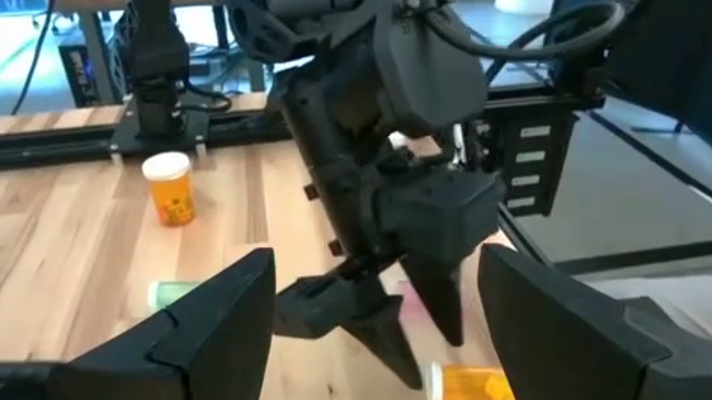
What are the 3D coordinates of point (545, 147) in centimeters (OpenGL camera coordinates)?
(28.8, 8.1, -75.7)

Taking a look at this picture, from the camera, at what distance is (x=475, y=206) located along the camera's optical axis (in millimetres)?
262

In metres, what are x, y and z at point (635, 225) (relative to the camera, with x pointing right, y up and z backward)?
(1.074, -0.097, -1.931)

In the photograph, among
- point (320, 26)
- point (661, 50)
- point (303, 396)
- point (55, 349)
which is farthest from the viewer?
point (661, 50)

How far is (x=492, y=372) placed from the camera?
34.7 cm

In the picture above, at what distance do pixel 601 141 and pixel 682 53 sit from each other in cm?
59.2

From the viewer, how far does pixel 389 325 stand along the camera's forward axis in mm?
300

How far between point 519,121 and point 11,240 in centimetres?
66.3

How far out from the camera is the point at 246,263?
0.096 m

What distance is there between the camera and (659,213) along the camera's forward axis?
1.999 meters

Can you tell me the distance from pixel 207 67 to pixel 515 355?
9.207ft

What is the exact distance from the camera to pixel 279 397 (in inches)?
13.48

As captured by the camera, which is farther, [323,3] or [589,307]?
[323,3]

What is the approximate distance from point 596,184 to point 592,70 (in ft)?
5.317

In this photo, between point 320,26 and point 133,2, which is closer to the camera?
point 320,26

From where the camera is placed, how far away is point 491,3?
434.7 cm

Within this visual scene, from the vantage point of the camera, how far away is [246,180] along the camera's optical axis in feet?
1.914

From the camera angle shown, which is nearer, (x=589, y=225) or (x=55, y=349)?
(x=55, y=349)

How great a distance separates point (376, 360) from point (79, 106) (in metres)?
2.514

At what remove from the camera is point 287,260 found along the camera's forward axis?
1.519 feet

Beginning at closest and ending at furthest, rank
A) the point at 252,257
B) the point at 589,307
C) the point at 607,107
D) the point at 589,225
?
the point at 589,307
the point at 252,257
the point at 589,225
the point at 607,107

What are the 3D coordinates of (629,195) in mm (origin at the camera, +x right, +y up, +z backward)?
(1147, 20, -2103)

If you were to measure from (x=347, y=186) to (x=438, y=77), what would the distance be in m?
0.086
